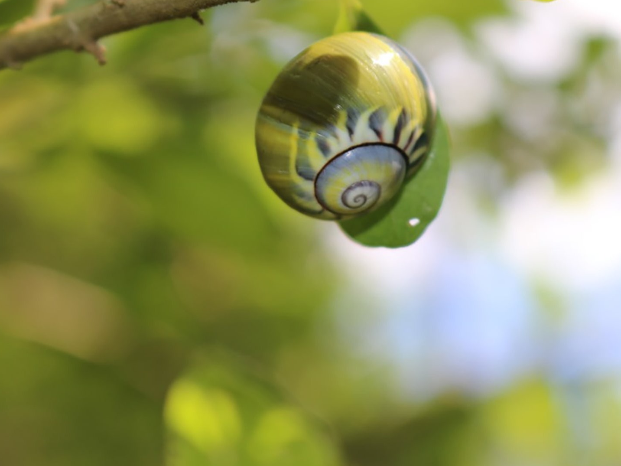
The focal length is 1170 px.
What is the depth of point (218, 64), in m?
0.192
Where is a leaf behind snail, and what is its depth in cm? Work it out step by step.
Pixel: (407, 202)
Opposite edges: (371, 245), (447, 128)
Span in pixels = √((447 − 371)² + (245 − 128)²) = 140 px
Real span ≈ 1.6 cm
Depth = focal length × real span / span in pixels = 1170 × 1.6 / 140 = 13.4 cm
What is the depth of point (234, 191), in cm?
19.6
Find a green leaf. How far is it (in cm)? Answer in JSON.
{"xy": [241, 430], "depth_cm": 15.9}
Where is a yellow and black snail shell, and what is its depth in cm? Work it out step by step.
Pixel: (345, 125)
Opposite edges: (287, 203), (403, 50)
Span in pixels = √((403 − 287)² + (203 − 50)²) = 192 px
Real span ≈ 2.1 cm
Depth = focal length × real span / span in pixels = 1170 × 2.1 / 192 = 12.8 cm
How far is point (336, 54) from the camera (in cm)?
12.6
